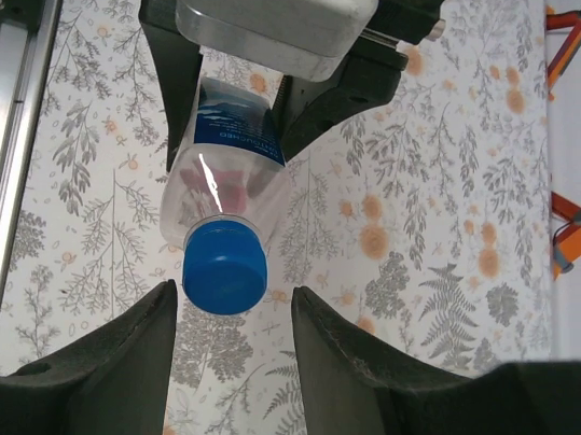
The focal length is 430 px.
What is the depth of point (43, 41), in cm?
39.5
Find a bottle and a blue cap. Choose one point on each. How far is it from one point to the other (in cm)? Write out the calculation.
Bottle: at (223, 205), depth ~ 16.7 cm
Blue cap: at (223, 274), depth ~ 14.6 cm
Offset in the image plane ~ 2.5 cm
Depth offset = 16.7 - 14.6 = 2.1 cm
Distance = sqrt(offset in the image plane**2 + depth offset**2) = sqrt(2.5**2 + 2.1**2) = 3.3 cm
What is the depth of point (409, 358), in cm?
8.6
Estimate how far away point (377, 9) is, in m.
0.095
